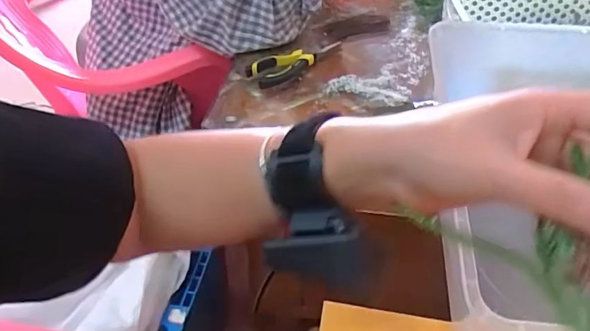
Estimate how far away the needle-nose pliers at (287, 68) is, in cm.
66.8
